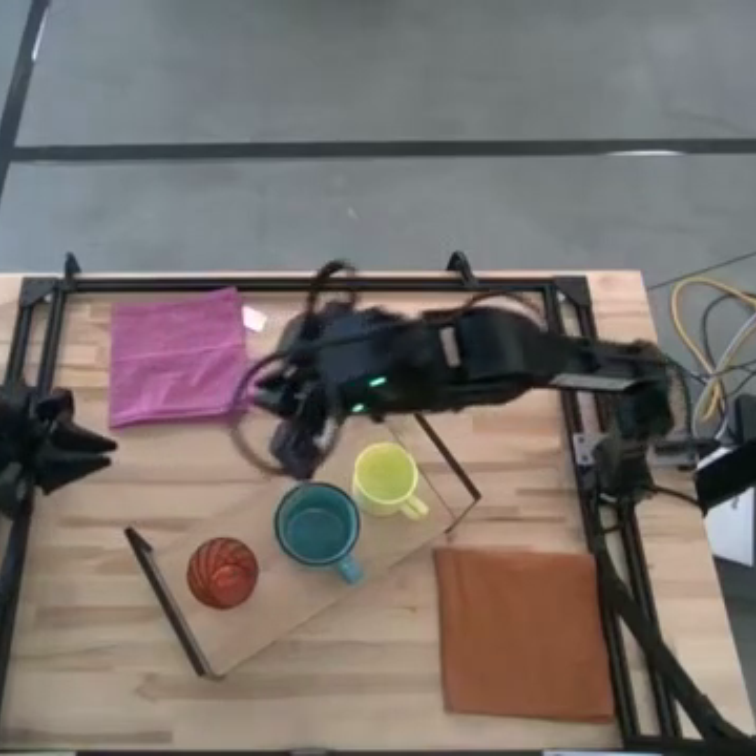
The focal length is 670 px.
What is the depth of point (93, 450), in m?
0.777
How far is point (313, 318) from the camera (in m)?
0.590
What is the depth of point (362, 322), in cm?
51.4
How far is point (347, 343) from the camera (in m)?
0.516
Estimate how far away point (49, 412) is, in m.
0.801
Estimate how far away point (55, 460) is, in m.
0.726
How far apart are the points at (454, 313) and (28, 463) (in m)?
0.467
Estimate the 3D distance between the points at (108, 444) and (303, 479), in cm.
27.7
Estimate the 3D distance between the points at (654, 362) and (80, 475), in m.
0.596
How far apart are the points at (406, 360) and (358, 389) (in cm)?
8.1
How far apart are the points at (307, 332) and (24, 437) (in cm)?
36.2
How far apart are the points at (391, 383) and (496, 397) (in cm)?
8.6
